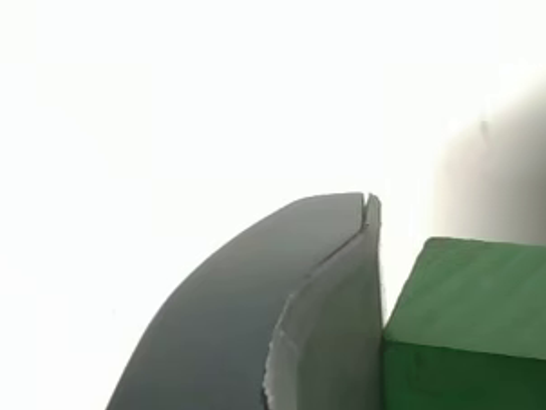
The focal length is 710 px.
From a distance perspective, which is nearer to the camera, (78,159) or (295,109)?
(295,109)

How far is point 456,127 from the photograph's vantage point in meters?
0.25

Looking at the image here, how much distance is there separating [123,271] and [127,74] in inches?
3.52

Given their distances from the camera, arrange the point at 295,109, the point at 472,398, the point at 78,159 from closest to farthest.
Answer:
the point at 472,398, the point at 295,109, the point at 78,159

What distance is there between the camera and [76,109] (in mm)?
298

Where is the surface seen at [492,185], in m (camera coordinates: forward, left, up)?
(0.250, -0.080, 0.007)

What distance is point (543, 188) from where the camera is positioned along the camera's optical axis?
0.799 feet

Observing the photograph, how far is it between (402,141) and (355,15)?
1.84 inches

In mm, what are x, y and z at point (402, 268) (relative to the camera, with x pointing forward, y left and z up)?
(276, -51, -25)

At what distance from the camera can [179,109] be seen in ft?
0.93

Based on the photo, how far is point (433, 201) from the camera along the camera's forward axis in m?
0.26

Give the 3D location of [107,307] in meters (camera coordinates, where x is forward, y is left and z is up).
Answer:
(0.336, 0.075, -0.048)

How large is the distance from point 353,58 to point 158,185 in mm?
99

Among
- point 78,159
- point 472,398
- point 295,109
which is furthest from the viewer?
point 78,159

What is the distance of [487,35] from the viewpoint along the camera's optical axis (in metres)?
0.23

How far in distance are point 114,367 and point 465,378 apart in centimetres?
26.9

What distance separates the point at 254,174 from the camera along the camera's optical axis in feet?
0.93

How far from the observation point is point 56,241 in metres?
0.33

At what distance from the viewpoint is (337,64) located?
9.97 inches

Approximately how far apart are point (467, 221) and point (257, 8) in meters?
0.11

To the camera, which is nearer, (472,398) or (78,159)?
(472,398)
